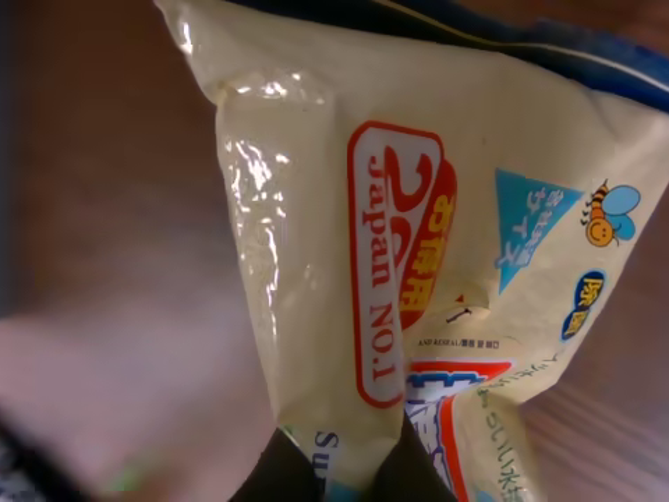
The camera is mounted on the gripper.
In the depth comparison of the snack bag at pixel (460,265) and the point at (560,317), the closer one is the snack bag at pixel (460,265).
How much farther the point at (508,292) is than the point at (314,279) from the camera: 5.4 cm.
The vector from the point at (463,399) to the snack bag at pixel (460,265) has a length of 4.6 cm.
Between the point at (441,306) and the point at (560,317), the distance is 5.0 cm.
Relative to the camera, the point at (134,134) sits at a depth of 29.4 cm.
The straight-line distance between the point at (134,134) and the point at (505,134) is 25.4 cm.
